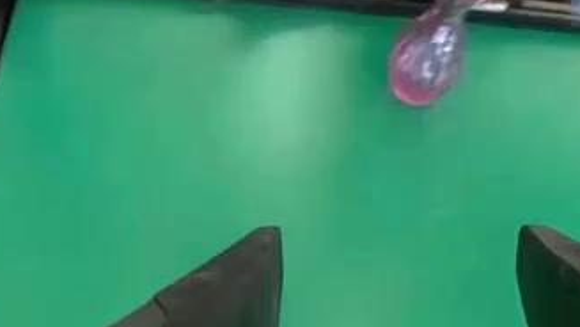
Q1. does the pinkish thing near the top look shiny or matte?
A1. shiny, with bright silvery highlights

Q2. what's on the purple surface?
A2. the surface is green, not purple; there's a shiny pink object on it

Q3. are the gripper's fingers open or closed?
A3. they're open, with a wide gap between them.

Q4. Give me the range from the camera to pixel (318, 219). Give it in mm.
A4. approx. 395 mm

